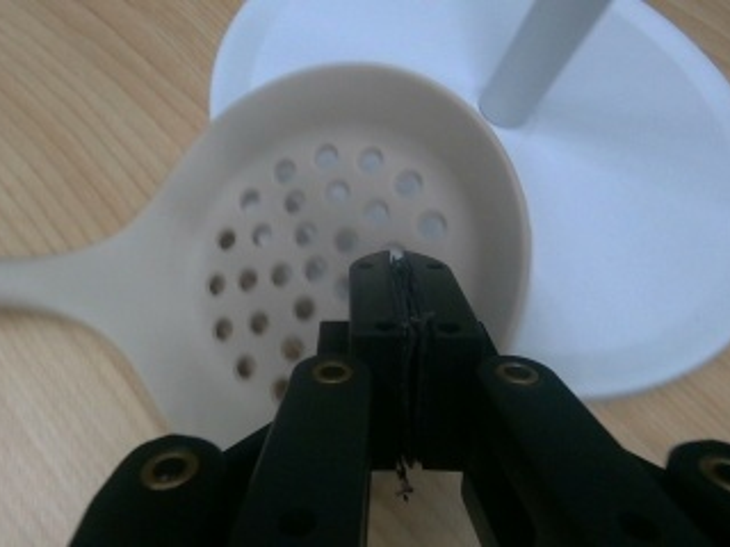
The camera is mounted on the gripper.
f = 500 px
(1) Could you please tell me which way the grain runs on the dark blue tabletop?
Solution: The tabletop is actually light wood-coloured.
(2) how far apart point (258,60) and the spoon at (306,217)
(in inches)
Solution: 3.3 inches
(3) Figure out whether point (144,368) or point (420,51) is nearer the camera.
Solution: Point (144,368)
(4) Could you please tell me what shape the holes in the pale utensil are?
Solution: They are round.
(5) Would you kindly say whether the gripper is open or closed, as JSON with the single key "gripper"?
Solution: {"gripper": "closed"}
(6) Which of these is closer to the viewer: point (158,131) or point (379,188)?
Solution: Point (379,188)
